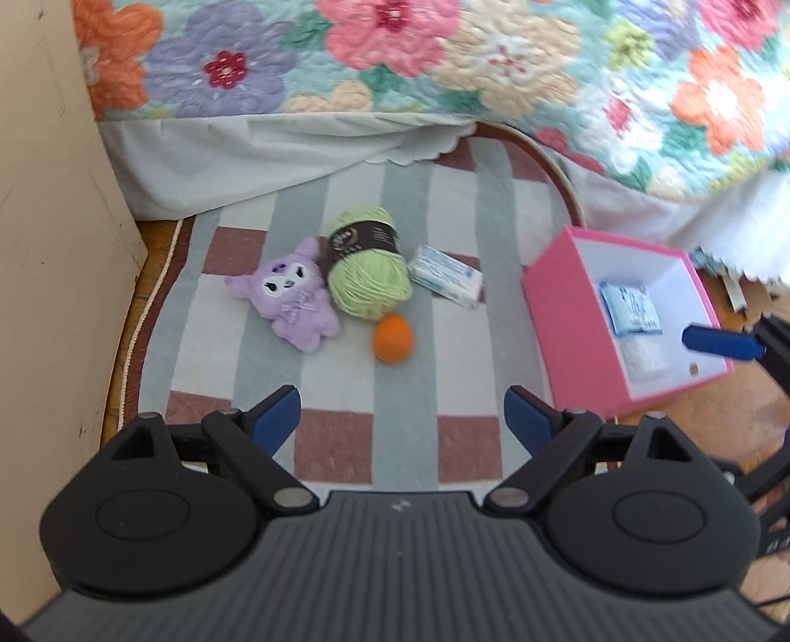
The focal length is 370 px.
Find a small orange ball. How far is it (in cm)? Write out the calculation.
Location: (392, 338)
Endpoints: (375, 357), (409, 324)
Apparent size = sqrt((409 - 375)**2 + (357 - 324)**2) = 47 px
Actual size ~ 4.5 cm
Distance from the camera = focal length * actual size / apparent size = 370 * 4.5 / 47 = 35.4 cm
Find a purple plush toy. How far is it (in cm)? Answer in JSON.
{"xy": [291, 297], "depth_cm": 34.4}
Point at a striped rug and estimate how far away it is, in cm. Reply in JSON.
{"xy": [345, 444], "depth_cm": 32.0}
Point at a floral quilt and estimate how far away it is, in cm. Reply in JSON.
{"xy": [444, 59], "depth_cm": 33.2}
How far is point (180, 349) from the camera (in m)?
0.324
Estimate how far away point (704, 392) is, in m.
0.464
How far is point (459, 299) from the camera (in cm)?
41.8
